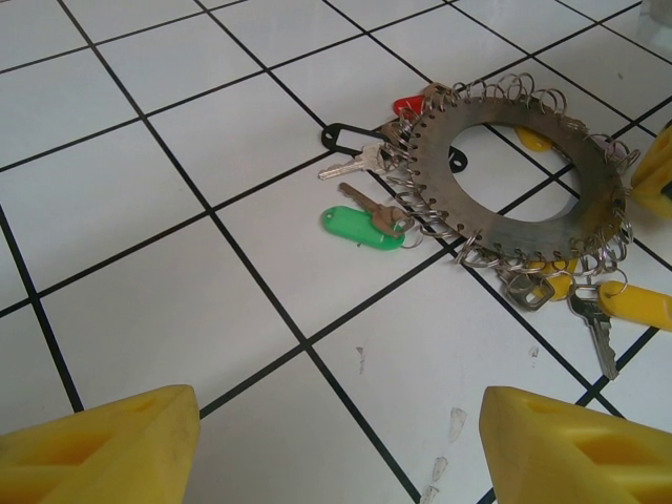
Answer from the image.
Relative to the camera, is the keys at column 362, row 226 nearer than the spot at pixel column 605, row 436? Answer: no
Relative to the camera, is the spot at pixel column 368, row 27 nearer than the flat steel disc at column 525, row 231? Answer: no
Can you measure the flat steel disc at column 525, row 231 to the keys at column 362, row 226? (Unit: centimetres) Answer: ~9.7 centimetres
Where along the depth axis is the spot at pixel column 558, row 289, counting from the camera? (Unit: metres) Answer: ~0.226 metres
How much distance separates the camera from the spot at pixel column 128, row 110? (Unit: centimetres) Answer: ~28.8 centimetres
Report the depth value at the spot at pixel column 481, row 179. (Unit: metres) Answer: ~0.271 metres
